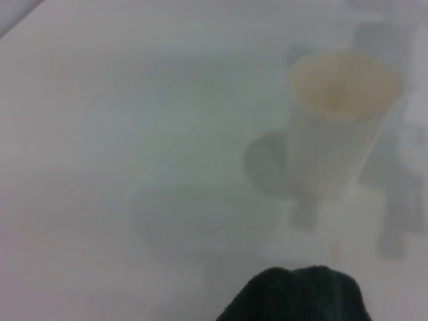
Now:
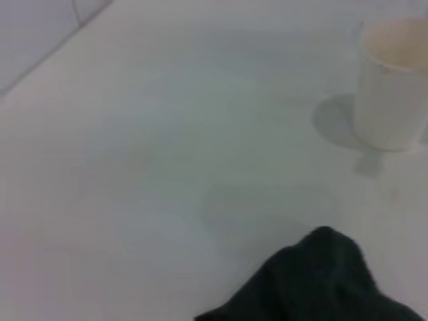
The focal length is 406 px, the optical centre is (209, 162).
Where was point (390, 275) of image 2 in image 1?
out of view
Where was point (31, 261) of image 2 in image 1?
out of view
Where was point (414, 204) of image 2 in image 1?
[362, 252]
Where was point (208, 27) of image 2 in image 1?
[125, 47]
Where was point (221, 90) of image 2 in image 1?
[143, 124]
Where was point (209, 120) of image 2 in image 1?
[131, 162]
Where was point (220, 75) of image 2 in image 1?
[141, 106]
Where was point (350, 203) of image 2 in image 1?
[295, 257]
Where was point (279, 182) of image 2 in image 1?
[216, 237]
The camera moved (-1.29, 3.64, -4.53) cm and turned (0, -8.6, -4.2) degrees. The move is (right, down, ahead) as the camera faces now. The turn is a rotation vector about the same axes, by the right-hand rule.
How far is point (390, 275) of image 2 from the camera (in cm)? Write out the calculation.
Same point in image 1: out of view, so can't triangulate
Depth ≈ 25.6 cm
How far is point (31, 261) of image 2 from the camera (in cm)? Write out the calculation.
Same point in image 1: out of view, so can't triangulate
Depth ≈ 28.2 cm
